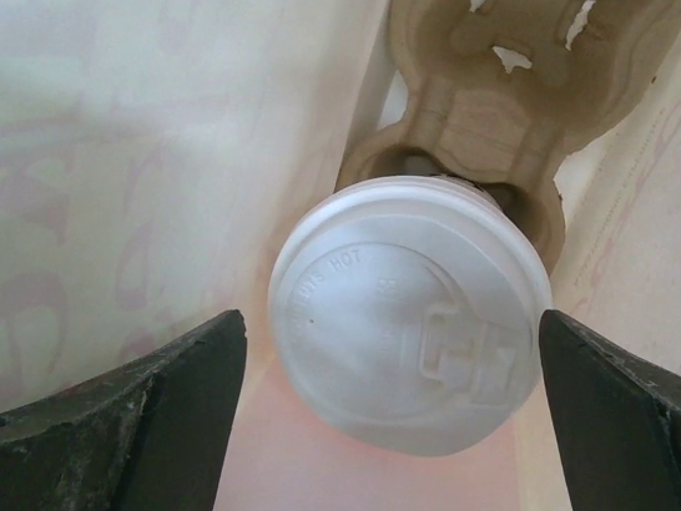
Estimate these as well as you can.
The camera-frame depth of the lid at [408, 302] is 0.145 m.
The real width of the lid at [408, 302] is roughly 0.074 m.
